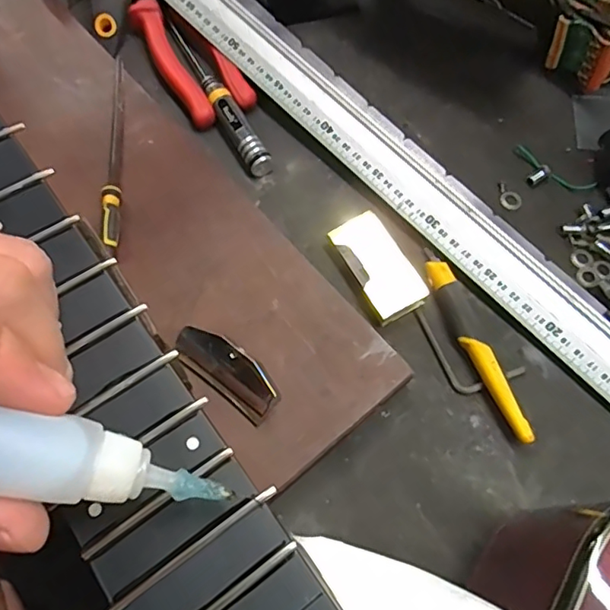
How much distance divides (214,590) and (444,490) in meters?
0.175

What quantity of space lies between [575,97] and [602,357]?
0.220 meters

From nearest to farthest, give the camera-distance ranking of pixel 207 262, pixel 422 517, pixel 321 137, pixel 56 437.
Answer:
pixel 56 437
pixel 422 517
pixel 207 262
pixel 321 137

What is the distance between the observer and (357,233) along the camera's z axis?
1.141 ft

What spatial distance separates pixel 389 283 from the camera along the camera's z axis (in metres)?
0.338

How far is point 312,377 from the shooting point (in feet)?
0.981

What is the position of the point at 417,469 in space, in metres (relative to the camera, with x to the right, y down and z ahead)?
(0.064, 0.093, 0.306)

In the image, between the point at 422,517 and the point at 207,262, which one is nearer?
the point at 422,517

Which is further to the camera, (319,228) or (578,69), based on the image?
(578,69)

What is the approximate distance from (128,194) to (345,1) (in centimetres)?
26.4

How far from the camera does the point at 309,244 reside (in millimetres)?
350

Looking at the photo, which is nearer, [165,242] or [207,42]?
[165,242]

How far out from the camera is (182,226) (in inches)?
13.29

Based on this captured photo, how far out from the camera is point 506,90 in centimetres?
42.6

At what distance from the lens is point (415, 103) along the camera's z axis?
41.8 centimetres

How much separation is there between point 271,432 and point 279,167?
0.193 metres

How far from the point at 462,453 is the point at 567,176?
0.217 meters

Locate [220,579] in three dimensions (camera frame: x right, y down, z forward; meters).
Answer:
(-0.026, 0.083, 0.163)

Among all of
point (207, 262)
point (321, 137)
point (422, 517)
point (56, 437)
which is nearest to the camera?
point (56, 437)

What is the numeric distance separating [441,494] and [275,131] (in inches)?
10.63

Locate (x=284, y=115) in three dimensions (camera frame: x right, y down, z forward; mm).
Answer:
(-15, -138, 393)

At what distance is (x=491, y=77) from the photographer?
0.434m

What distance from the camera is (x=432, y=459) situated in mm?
309
